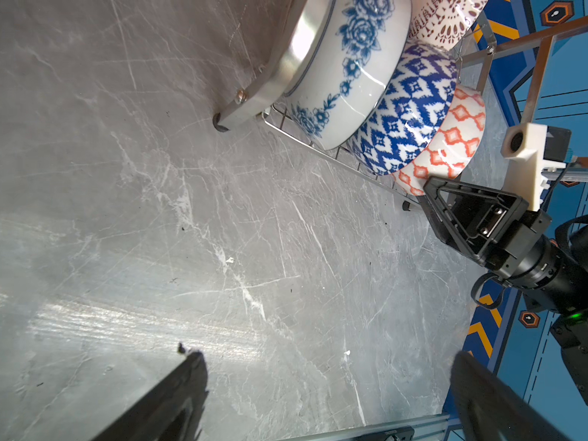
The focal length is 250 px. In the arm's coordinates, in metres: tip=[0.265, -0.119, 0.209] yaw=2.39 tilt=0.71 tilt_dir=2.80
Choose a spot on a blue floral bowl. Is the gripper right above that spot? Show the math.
Blue floral bowl: at (404, 121)
Going straight down, the gripper lands at: (200, 244)
Offset right in the picture ≈ 0.123 m
Offset up in the picture ≈ 0.101 m
Picture right, in the arm's axes = (cos(yaw), sin(yaw)) = (cos(2.39), sin(2.39)) = (-0.731, 0.683)
Picture up, in the arm's axes = (-sin(yaw), cos(yaw)) = (-0.683, -0.731)
Move = offset right × picture right + offset up × picture up = 0.123 × (-0.731, 0.683) + 0.101 × (-0.683, -0.731) = (-0.159, 0.010) m
Target = tip + move = (0.265, -0.119) + (-0.159, 0.010) = (0.106, -0.109) m
Distance to move = √((-0.159)² + 0.010²) = 0.159 m
Lined up (within 0.02 m)? 0.159 ≥ 0.02, so no
